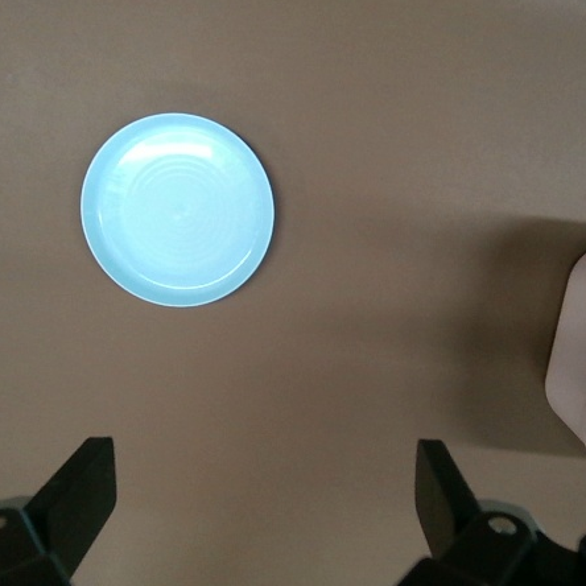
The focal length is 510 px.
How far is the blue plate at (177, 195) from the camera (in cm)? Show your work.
Real size: about 18.6 cm
Edges: (81, 209), (273, 209)
Size in the image = 273 - 81 = 192 px
Depth = focal length * real size / size in the image = 510 * 18.6 / 192 = 49.4 cm
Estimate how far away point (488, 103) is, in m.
0.498
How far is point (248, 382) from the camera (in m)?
0.544
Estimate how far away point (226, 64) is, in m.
0.486
